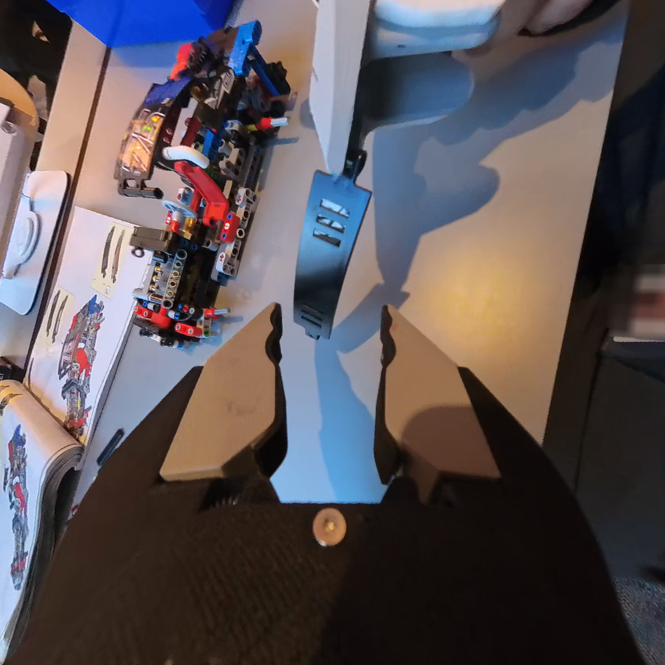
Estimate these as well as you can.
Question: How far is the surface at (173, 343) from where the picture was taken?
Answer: Roughly 23.2 cm.

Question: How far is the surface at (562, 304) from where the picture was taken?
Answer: Roughly 13.9 cm.

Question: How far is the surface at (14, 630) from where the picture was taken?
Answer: Roughly 28.5 cm.

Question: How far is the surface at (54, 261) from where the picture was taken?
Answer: Roughly 40.3 cm.

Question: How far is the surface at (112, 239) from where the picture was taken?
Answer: Roughly 33.3 cm.

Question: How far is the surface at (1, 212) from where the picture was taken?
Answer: Roughly 33.0 cm.

